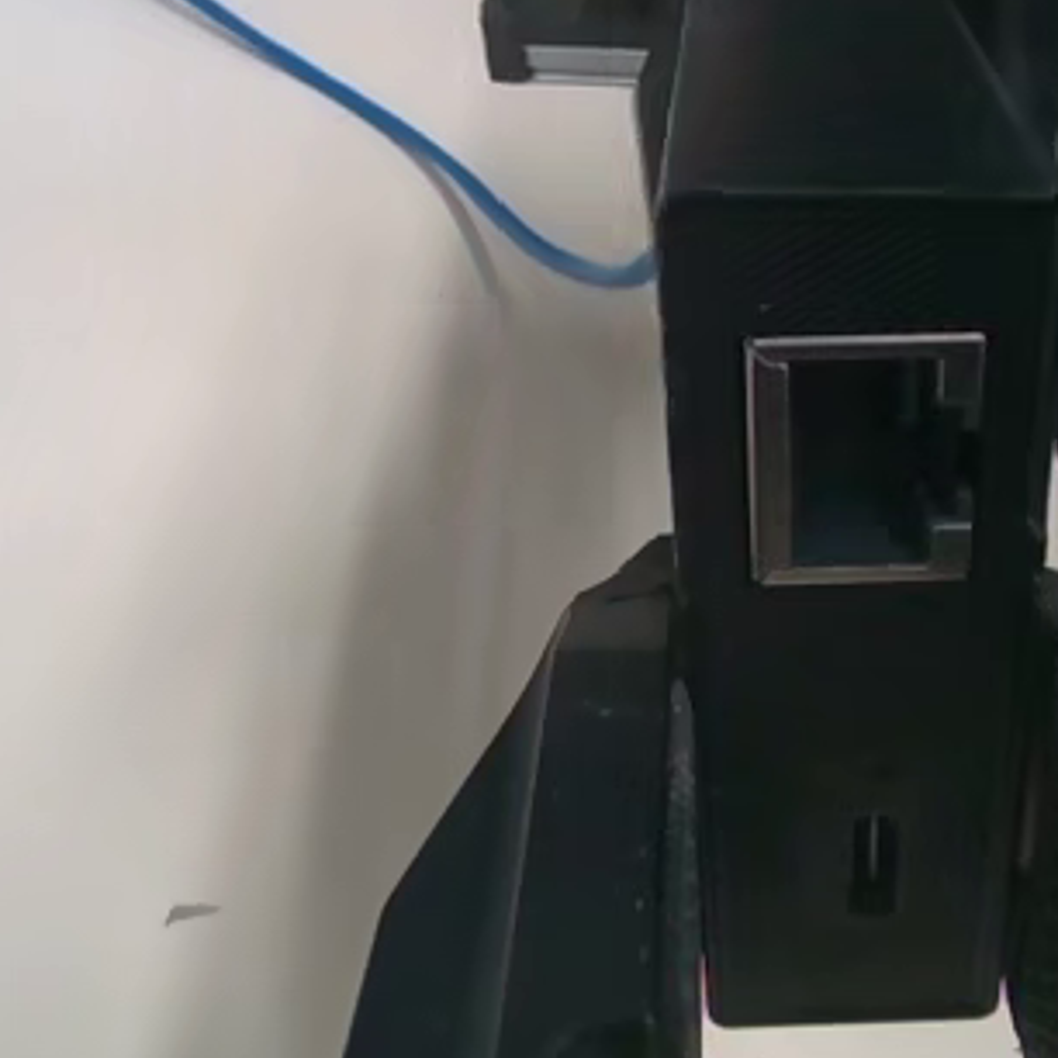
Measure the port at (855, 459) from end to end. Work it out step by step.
Physical size ≈ 1.3 cm
Edges: (752, 459), (976, 459)
Size in pixels = 976 - 752 = 224 px
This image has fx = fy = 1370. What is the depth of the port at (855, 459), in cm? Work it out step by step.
Distance from the camera = focal length * physical size / size in pixels = 1370 * 1.3 / 224 = 8.0 cm
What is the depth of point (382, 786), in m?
0.211
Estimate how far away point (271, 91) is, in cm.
39.1
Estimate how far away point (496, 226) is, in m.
0.367
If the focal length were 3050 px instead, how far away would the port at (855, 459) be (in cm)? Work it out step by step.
Distance from the camera = focal length * physical size / size in pixels = 3050 * 1.3 / 224 = 17.7 cm
